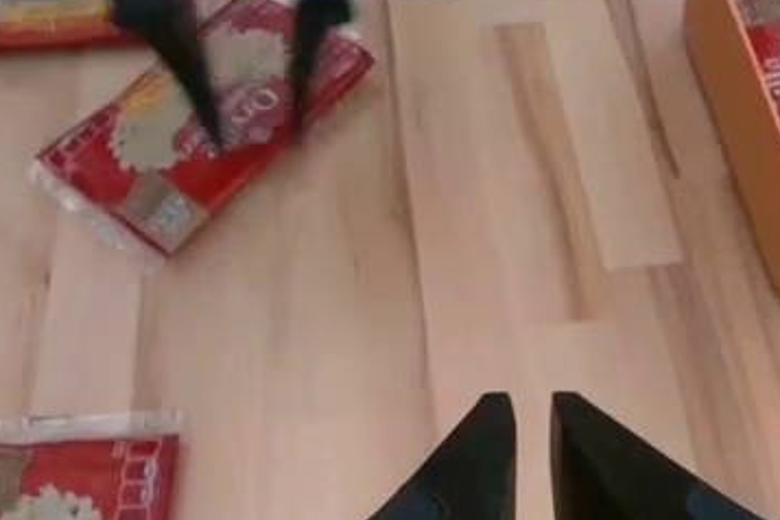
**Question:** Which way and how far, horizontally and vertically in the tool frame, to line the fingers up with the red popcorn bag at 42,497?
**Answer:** Left by 7.4in, then down by 4.8in.

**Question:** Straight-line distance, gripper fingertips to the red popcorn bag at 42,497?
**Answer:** 10.5in.

